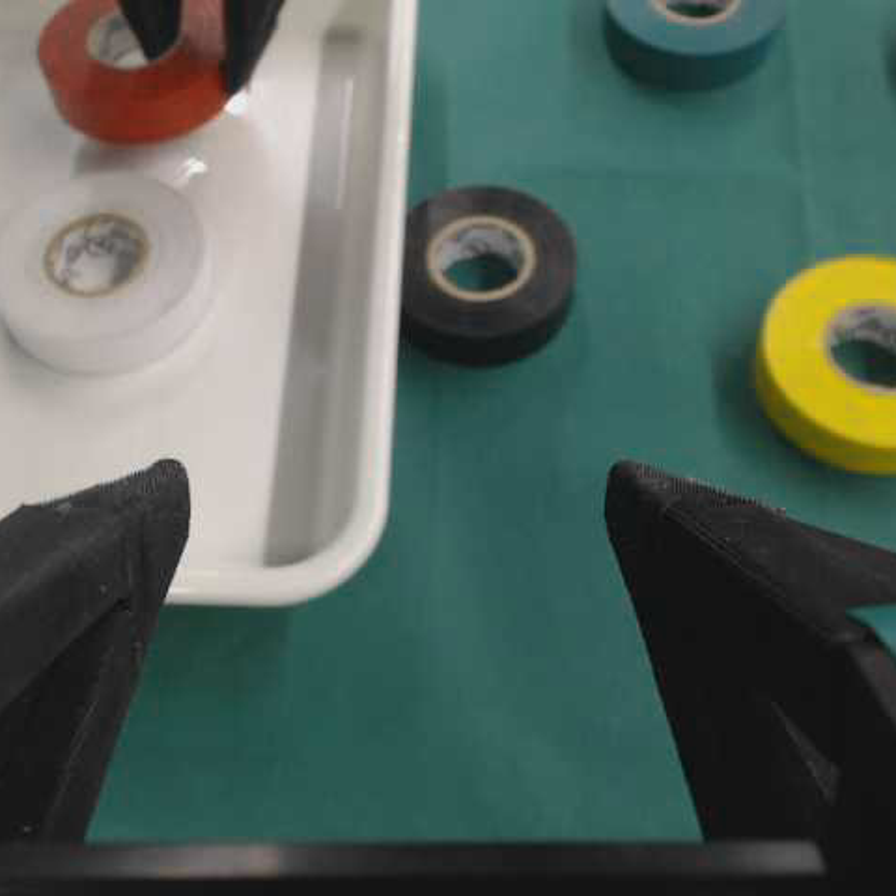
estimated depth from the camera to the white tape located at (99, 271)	43.0 cm
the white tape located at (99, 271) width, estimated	7.5 cm
